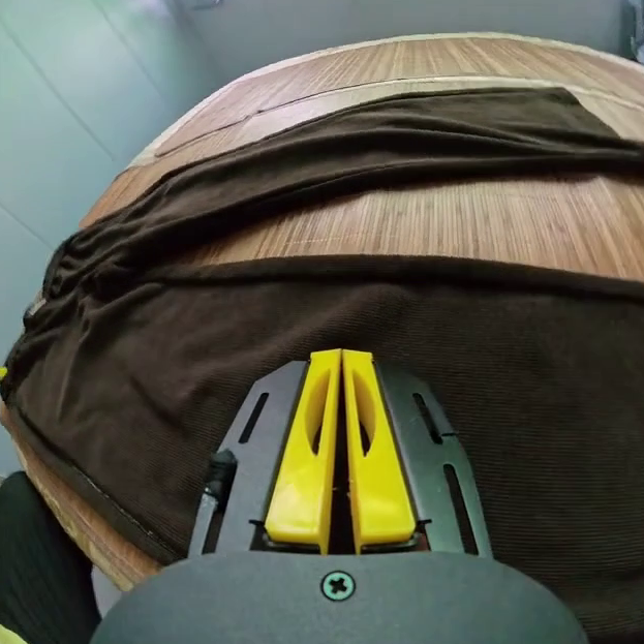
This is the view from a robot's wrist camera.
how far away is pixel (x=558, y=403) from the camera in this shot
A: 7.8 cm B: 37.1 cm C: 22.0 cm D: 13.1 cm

D

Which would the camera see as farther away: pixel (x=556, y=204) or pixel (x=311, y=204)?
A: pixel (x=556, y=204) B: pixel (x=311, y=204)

B

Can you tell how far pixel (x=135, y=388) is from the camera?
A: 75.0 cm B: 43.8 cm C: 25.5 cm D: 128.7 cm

C

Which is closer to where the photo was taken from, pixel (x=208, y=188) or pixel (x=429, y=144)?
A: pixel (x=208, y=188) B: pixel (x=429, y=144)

B

